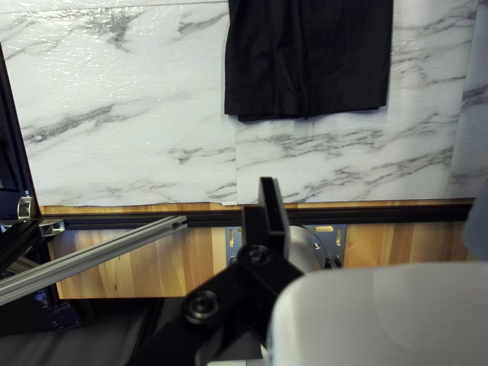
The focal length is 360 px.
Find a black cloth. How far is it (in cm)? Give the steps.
Location: (306, 59)
Edge pixels: (225, 60), (389, 60)
Size in the image = 389 − 225 = 164 px
Actual size ≈ 21.0 cm
Depth = focal length × actual size ÷ size in the image = 360 × 21.0 ÷ 164 = 46.1 cm
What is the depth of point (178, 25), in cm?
46.0
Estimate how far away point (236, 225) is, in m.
0.55
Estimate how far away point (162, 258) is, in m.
0.58
